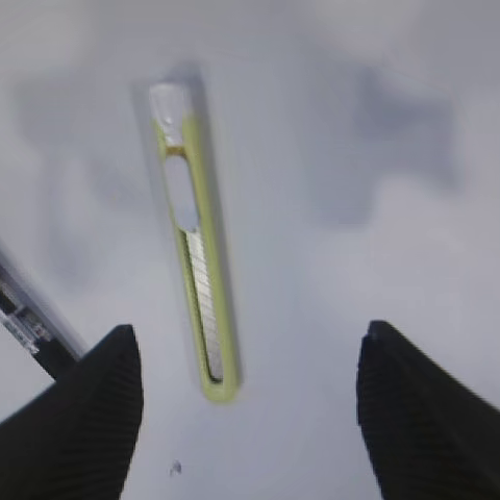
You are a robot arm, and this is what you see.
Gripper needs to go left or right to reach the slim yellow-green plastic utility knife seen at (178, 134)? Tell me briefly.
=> Left.
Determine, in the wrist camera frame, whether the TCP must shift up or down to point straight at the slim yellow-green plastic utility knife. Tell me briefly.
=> It's up.
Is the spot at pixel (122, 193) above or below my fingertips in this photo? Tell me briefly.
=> In the photo, the spot at pixel (122, 193) is above the fingertips.
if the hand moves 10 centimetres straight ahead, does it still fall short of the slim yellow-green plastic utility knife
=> no
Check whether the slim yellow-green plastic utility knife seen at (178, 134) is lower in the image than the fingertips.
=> No.
